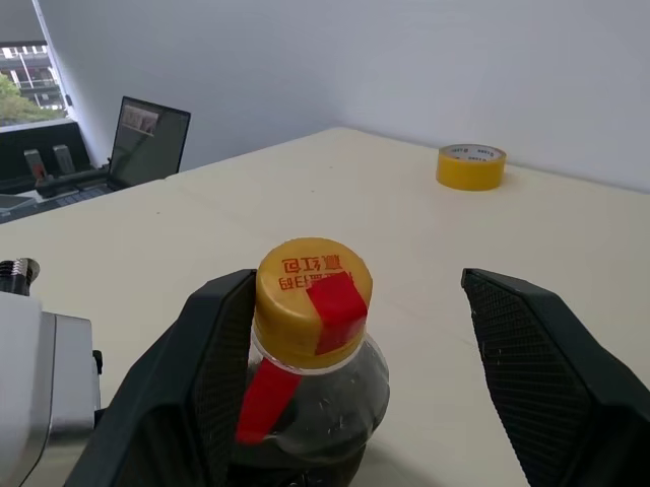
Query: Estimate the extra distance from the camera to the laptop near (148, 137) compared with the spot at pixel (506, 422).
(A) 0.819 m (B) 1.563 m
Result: (A) 0.819 m
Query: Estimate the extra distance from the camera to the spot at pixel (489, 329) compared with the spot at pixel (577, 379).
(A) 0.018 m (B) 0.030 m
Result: (B) 0.030 m
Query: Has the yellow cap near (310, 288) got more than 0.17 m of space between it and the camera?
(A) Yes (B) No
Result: (B) No
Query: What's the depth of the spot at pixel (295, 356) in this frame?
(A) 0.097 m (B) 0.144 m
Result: (A) 0.097 m
